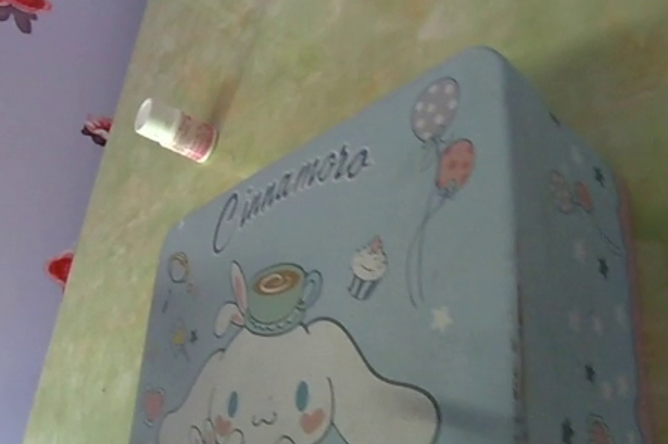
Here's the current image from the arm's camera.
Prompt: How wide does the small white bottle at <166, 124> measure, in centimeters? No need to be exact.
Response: About 3 cm

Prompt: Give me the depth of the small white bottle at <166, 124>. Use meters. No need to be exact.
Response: About 0.40 m

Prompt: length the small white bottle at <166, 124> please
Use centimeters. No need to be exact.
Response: About 6 cm

